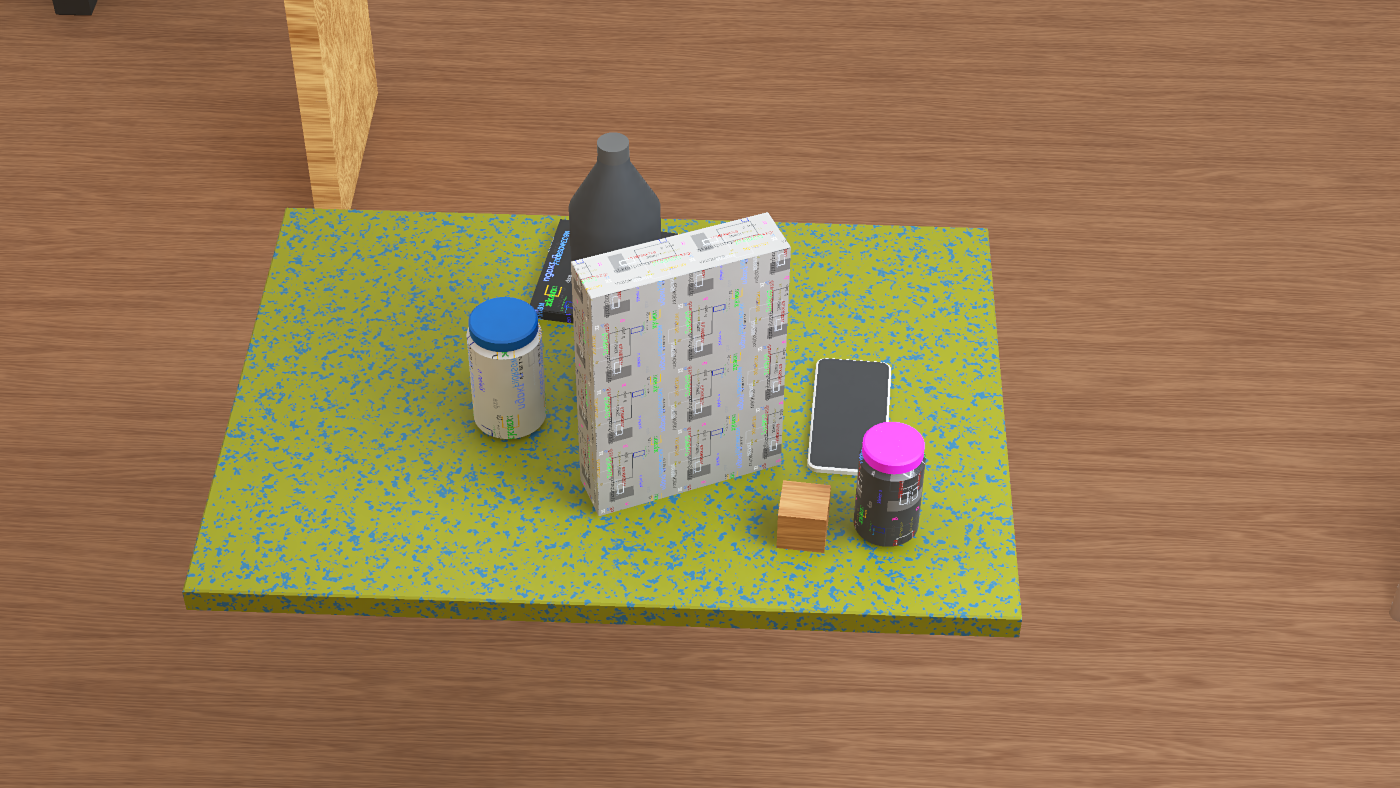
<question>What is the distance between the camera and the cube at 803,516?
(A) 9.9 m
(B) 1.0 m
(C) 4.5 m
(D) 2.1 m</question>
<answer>D</answer>
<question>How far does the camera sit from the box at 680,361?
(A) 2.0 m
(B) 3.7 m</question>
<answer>A</answer>
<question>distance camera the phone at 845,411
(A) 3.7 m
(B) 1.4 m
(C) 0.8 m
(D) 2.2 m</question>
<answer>D</answer>
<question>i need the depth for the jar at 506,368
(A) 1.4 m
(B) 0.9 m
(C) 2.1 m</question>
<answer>C</answer>
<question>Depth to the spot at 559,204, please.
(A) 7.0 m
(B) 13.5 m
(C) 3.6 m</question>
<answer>C</answer>
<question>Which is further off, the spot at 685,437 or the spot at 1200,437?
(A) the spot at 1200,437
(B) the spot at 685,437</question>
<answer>A</answer>
